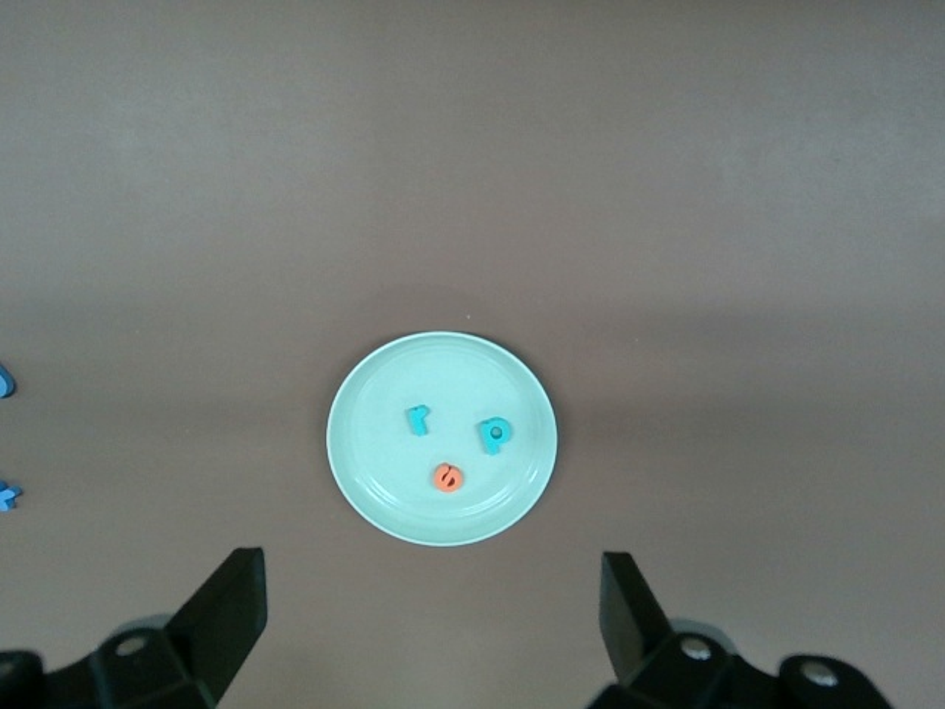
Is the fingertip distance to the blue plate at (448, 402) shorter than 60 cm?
Yes
